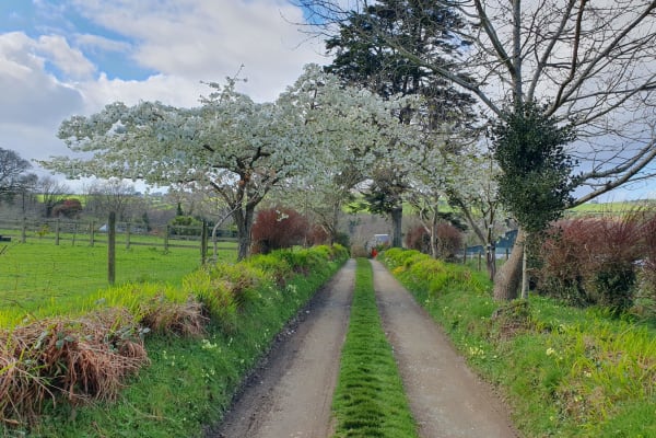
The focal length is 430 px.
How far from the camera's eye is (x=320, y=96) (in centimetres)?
1064

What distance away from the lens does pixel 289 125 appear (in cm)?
966

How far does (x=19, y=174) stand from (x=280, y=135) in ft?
142

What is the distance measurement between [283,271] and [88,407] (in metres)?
7.96

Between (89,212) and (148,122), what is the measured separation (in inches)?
1473

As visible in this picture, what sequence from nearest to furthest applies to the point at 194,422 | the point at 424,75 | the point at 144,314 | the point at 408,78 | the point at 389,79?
the point at 194,422, the point at 144,314, the point at 389,79, the point at 424,75, the point at 408,78

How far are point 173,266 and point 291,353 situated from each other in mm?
8923

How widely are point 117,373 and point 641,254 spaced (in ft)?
30.4

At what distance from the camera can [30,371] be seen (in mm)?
3184

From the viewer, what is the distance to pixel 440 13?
918 centimetres

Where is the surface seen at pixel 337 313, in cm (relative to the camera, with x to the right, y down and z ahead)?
(22, 228, 1026)

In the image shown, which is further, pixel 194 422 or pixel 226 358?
pixel 226 358

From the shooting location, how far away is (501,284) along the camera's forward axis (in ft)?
30.6

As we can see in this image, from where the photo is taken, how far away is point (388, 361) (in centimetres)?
635

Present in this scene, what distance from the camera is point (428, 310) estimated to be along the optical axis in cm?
1051

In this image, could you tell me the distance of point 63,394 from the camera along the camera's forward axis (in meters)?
3.27

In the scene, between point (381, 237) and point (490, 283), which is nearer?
point (490, 283)

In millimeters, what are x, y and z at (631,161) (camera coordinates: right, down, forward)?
(5440, -1029, 7645)

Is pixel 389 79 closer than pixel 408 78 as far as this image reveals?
Yes

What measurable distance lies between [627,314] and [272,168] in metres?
8.15

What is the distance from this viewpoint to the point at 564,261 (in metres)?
10.2

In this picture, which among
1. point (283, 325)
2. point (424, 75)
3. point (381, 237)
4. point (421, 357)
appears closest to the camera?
point (421, 357)

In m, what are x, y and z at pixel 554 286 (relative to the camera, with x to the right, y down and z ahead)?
(5.78, 1.71, 10.86)
